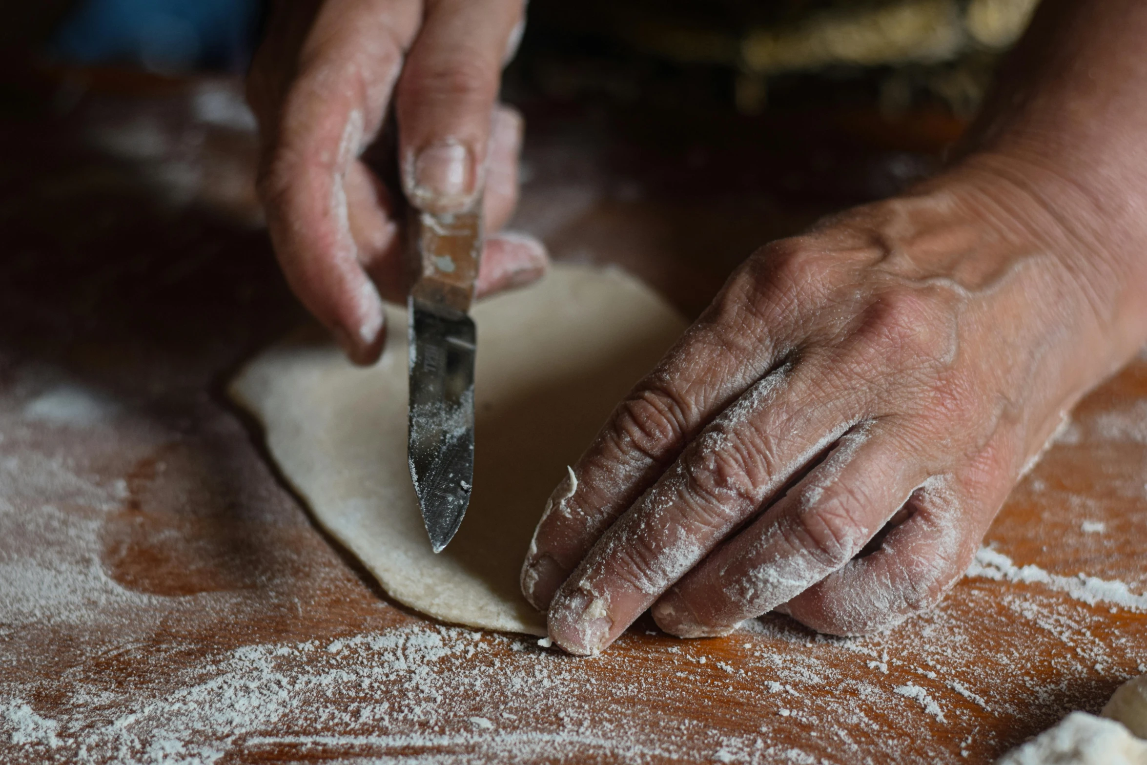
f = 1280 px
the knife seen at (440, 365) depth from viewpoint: 0.35 m.
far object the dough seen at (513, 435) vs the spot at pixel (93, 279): The spot at pixel (93, 279).
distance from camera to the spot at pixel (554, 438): 0.37 m.
